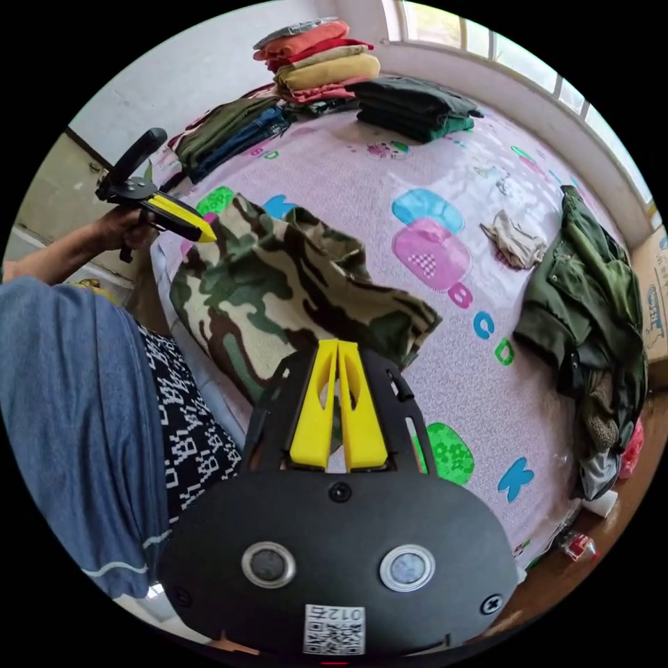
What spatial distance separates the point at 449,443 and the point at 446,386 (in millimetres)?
102

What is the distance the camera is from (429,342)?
0.308 metres

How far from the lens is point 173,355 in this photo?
0.303 meters

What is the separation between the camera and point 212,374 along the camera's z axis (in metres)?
0.330

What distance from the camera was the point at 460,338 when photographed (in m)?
0.303

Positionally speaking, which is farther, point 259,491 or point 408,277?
point 408,277

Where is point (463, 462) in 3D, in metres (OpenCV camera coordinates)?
(0.227, 0.220, 0.264)

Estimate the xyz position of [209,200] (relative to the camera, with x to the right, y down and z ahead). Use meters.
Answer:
(-0.391, -0.424, 0.430)

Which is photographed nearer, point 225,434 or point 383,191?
point 225,434

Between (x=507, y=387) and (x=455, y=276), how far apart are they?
9.26 inches

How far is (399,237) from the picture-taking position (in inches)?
13.65

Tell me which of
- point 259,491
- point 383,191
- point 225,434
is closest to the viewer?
point 259,491

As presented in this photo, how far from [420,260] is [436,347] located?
16.6cm

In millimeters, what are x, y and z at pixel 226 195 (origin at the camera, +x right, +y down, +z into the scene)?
(-324, -421, 426)

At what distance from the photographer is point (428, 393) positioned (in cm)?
29.5

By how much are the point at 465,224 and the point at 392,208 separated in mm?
172

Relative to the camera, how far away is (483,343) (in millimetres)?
296

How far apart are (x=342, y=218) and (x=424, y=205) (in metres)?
0.193

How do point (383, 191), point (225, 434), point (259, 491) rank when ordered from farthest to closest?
point (383, 191) → point (225, 434) → point (259, 491)

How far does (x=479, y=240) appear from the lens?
1.075 feet

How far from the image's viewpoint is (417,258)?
33.5 cm

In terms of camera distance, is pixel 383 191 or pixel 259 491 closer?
pixel 259 491

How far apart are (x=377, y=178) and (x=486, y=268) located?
0.332m
